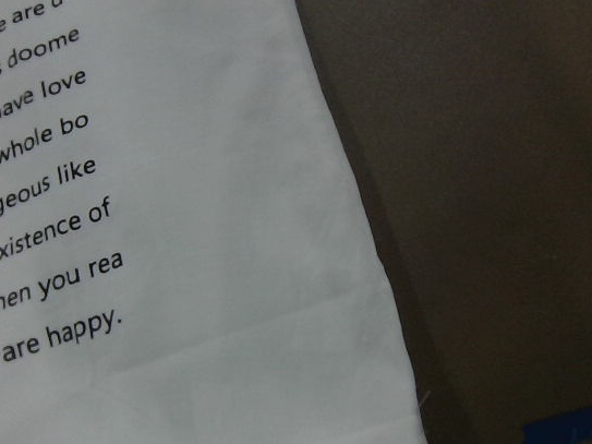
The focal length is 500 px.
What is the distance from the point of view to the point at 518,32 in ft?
0.647

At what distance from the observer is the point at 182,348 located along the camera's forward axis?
19.9 cm

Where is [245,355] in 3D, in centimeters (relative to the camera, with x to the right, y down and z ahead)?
(-1.9, 5.2, 19.4)

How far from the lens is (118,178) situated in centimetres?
22.0

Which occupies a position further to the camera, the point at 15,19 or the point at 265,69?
the point at 15,19

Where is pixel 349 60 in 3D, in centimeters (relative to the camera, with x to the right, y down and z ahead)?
(2.2, -6.6, 20.9)

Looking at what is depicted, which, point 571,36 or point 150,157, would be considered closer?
point 571,36

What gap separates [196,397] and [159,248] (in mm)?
62

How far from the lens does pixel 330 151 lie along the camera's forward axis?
8.06 inches

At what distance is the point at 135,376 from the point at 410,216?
0.125 metres

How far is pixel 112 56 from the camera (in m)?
0.233

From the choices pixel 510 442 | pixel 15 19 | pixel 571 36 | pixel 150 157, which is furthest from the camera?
pixel 15 19

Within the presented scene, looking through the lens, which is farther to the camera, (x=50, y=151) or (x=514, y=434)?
(x=50, y=151)

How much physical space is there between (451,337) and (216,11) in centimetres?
16.9

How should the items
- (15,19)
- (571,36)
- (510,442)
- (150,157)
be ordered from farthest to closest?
(15,19) > (150,157) > (571,36) > (510,442)

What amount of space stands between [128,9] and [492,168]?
6.96 inches

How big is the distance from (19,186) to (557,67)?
0.232 metres

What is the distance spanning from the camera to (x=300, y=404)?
0.184 metres

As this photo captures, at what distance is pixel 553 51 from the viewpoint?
19.3 cm

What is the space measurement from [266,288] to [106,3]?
0.156m

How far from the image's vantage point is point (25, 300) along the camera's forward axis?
0.709 ft

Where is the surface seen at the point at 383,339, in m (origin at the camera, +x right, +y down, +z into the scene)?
(0.032, 0.043, 0.183)

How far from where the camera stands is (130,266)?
0.691 feet
